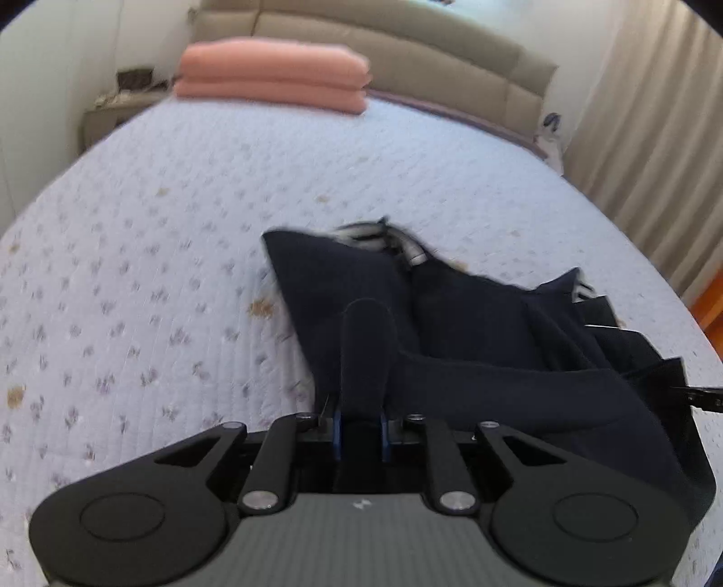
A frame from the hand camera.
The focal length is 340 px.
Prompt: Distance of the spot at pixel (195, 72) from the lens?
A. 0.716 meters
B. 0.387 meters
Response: A. 0.716 meters

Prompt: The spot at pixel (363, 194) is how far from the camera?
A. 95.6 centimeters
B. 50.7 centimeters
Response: B. 50.7 centimeters

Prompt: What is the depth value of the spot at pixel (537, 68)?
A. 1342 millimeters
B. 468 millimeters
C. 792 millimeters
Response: A. 1342 millimeters

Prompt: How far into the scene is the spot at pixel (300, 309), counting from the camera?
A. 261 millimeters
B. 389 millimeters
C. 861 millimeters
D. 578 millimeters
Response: A. 261 millimeters

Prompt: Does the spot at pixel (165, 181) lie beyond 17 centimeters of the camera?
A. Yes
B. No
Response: A. Yes

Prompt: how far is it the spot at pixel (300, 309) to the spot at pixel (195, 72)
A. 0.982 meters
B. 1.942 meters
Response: A. 0.982 meters

